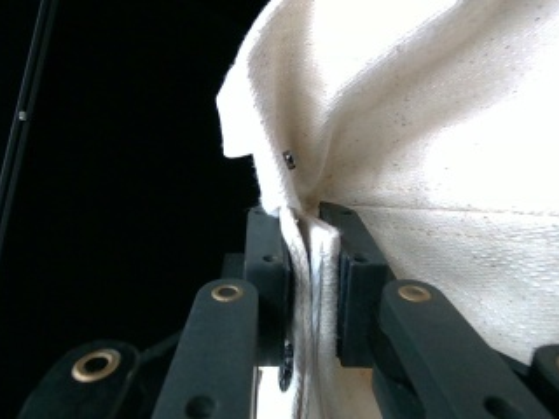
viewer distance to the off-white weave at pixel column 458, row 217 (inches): 7
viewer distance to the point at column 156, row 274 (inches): 41
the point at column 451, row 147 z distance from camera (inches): 7
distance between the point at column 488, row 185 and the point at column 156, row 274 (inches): 39
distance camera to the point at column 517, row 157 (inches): 7
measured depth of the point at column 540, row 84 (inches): 6
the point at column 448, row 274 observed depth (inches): 7
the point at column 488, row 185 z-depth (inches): 7
